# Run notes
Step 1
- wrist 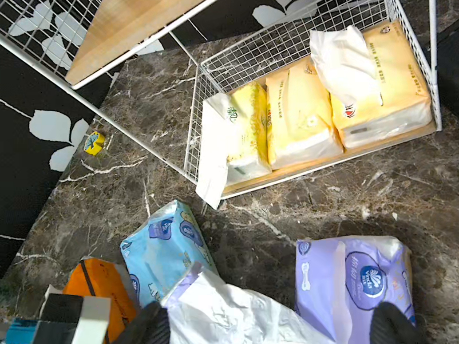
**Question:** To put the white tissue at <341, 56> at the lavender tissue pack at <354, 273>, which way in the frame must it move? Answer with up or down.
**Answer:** down

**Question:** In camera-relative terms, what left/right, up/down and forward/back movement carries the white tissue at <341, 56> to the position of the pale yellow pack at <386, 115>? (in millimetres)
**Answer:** right: 36; down: 69; back: 41

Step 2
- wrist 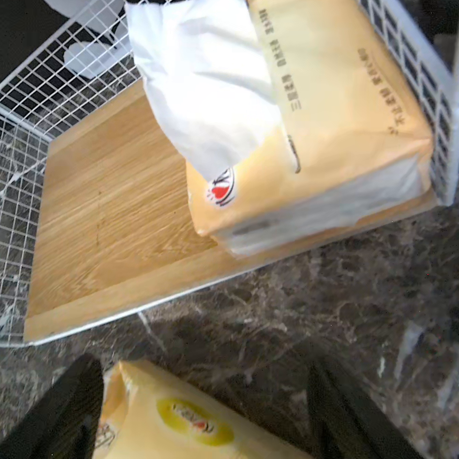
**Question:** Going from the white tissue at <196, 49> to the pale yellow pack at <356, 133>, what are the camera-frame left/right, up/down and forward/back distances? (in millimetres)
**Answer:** right: 57; down: 47; back: 49

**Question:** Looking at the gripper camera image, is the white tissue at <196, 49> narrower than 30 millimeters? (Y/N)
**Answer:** N

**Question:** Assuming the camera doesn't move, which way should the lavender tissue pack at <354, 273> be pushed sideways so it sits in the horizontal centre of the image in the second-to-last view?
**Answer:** left

